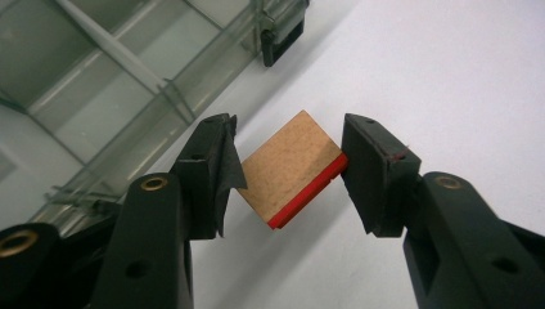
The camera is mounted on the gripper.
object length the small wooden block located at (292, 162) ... 1.3 inches
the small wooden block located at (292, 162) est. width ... 0.9 inches
